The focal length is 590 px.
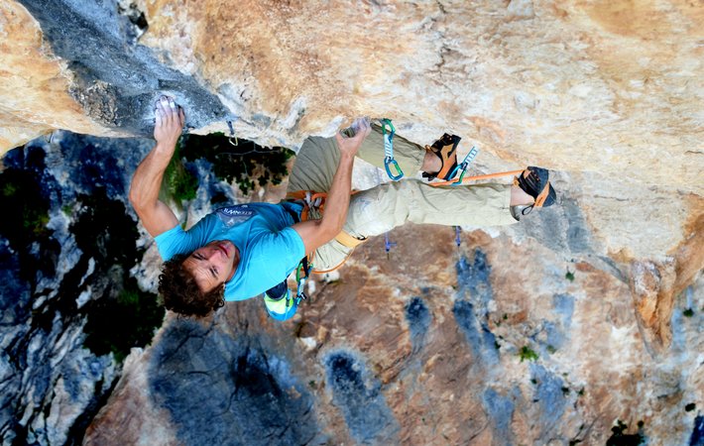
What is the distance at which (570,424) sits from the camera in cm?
683

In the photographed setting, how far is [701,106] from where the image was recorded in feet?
10.1

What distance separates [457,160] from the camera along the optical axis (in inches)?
190

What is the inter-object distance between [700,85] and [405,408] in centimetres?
508

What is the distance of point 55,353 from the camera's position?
6203 millimetres

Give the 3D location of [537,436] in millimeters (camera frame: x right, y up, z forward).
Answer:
(2173, -2498, 6848)

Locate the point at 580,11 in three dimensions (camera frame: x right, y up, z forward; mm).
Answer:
(1017, 942, 2607)

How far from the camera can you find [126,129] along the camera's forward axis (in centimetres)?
432

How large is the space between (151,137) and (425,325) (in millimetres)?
3929

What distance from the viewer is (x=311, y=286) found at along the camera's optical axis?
7168mm

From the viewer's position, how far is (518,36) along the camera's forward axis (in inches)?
115

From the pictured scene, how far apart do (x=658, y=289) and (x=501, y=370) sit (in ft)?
6.56

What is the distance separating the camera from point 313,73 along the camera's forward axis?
12.3 ft

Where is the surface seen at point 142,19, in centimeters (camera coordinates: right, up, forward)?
(-110, 107, 309)

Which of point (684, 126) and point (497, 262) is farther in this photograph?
point (497, 262)

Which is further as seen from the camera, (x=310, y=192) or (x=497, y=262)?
(x=497, y=262)

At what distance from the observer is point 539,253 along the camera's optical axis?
6609 mm

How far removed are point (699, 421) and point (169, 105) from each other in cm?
625

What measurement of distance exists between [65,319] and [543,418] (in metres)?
5.46

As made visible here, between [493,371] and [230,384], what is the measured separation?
10.1 ft

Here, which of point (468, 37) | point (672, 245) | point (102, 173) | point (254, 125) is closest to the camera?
point (468, 37)

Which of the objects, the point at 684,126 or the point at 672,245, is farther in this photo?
the point at 672,245

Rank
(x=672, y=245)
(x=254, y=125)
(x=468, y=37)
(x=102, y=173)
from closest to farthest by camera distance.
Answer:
(x=468, y=37), (x=254, y=125), (x=672, y=245), (x=102, y=173)
